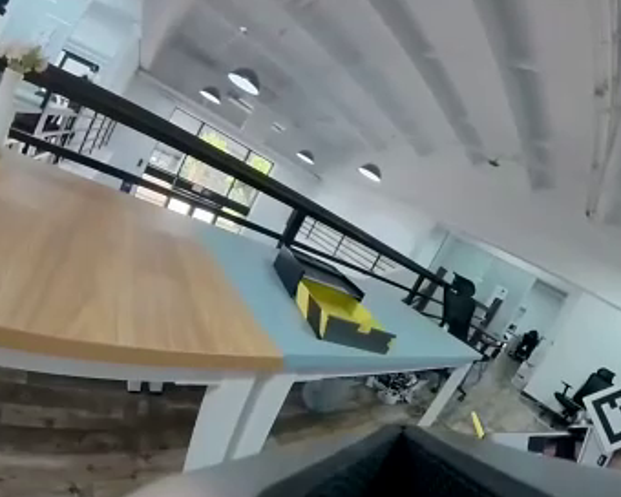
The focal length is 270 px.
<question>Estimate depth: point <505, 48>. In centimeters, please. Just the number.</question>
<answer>230.1</answer>
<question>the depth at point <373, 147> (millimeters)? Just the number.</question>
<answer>6718</answer>
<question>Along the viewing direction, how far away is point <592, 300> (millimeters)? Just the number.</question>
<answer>2887</answer>
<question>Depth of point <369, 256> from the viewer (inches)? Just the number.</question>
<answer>245.4</answer>
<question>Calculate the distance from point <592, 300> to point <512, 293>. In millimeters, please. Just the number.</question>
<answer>1450</answer>
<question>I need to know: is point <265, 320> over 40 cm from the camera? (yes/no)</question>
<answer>yes</answer>
